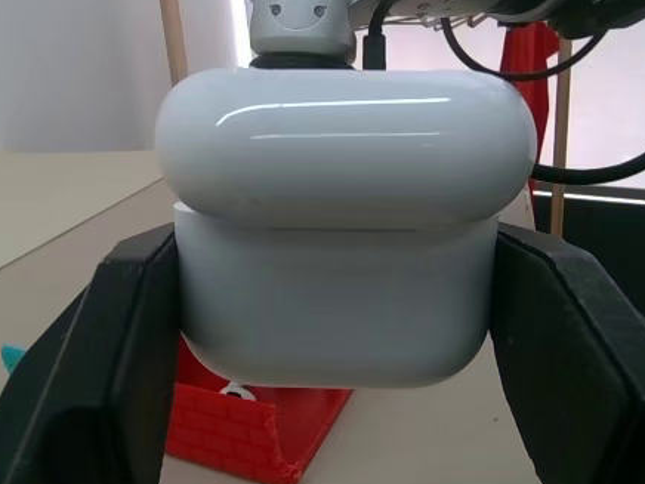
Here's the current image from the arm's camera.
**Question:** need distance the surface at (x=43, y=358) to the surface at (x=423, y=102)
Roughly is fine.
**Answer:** 2 inches.

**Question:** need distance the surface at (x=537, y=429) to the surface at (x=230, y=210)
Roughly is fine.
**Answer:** 2 inches.

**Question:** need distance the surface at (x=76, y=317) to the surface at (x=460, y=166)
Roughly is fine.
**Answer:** 2 inches.

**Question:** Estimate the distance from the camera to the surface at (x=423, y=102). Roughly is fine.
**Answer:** 3 inches.

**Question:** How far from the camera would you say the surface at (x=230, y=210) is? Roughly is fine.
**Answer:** 3 inches.

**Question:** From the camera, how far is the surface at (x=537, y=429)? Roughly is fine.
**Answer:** 3 inches.

